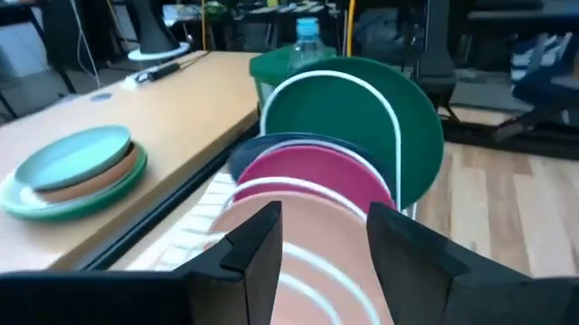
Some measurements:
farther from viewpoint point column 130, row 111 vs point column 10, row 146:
point column 130, row 111
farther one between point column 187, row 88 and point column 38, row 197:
point column 187, row 88
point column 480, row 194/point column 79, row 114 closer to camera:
point column 480, row 194
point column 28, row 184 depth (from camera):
48.9 centimetres
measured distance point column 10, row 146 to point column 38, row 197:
47.2 centimetres
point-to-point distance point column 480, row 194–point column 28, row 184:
76.8 centimetres
